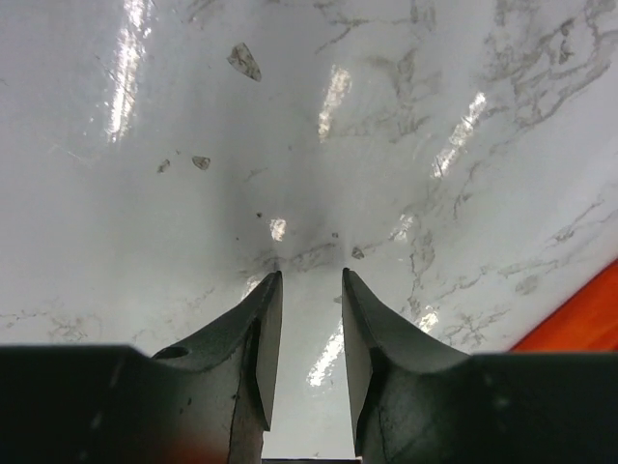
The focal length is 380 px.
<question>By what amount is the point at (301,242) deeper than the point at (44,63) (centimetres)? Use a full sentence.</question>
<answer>Relative to the point at (44,63), the point at (301,242) is further back by 4.8 cm.</answer>
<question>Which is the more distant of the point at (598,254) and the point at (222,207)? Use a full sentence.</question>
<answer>Between the point at (222,207) and the point at (598,254), the one that lies farther from the camera is the point at (598,254).</answer>
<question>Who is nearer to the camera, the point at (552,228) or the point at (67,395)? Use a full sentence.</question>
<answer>Between the point at (552,228) and the point at (67,395), the one that comes first in depth is the point at (67,395).</answer>
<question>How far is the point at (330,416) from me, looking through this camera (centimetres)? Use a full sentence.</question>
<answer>The depth of the point at (330,416) is 22.2 cm.</answer>
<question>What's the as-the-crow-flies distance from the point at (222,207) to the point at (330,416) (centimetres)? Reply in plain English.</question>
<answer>Straight-line distance, the point at (222,207) to the point at (330,416): 15.3 cm.</answer>
